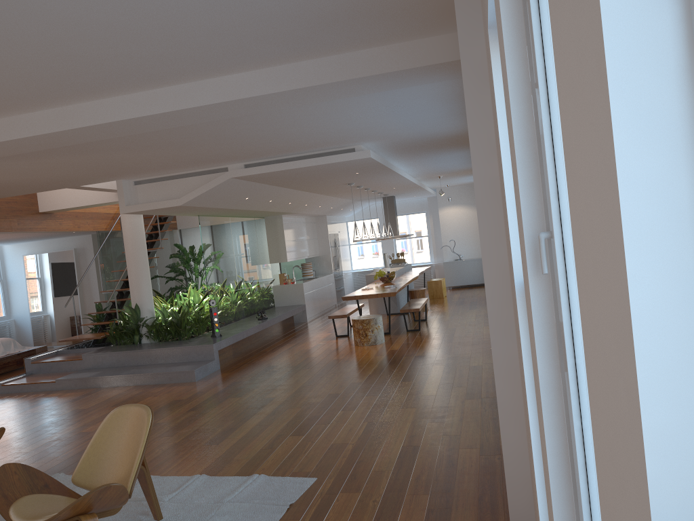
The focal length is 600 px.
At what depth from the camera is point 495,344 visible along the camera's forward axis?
119 inches

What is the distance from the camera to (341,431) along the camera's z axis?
500cm

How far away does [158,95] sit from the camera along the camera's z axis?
14.0 ft

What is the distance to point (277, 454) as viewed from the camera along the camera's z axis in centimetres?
464

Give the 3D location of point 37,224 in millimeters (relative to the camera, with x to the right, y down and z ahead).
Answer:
(-4860, -570, 9440)

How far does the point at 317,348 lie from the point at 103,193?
405 cm

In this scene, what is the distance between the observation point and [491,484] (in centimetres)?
367

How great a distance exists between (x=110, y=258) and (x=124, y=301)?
1277mm

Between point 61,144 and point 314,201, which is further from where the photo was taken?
point 314,201

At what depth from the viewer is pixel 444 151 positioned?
28.8 feet

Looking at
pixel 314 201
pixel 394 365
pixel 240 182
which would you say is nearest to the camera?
pixel 394 365

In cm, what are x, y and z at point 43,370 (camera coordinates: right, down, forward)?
(-450, 162, 892)

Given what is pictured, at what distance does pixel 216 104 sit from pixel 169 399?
396 cm

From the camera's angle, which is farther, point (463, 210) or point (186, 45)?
point (463, 210)

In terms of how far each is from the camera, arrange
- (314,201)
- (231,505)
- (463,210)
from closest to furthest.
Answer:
(231,505)
(314,201)
(463,210)

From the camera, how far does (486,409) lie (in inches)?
203

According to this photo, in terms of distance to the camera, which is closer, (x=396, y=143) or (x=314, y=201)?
(x=396, y=143)

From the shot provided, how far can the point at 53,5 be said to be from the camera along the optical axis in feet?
9.07

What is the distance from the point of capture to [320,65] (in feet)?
13.1

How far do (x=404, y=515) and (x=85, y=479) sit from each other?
1.86 metres

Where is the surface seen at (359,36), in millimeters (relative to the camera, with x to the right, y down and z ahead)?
(76, -1362, 3656)

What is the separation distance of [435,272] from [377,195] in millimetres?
4177

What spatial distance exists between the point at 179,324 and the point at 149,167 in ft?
9.38
